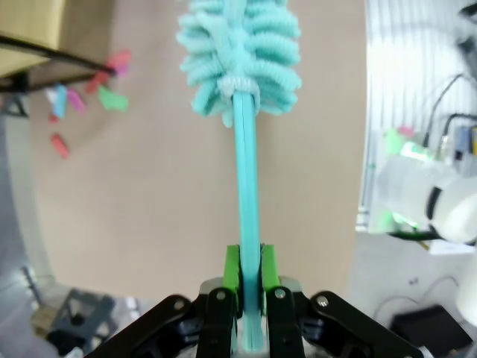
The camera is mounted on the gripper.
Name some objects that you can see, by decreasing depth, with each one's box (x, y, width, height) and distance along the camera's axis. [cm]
green block: [385, 129, 23, 26]; 52.7 cm
pink block: [398, 126, 16, 12]; 52.1 cm
white cylindrical device: [377, 155, 78, 75]; 46.4 cm
red block: [51, 134, 19, 25]; 39.3 cm
green block: [98, 86, 31, 26]; 38.0 cm
light blue block: [53, 84, 14, 35]; 37.8 cm
pink block: [67, 89, 19, 24]; 37.7 cm
pink block: [115, 64, 14, 13]; 37.0 cm
red block: [85, 72, 25, 22]; 36.9 cm

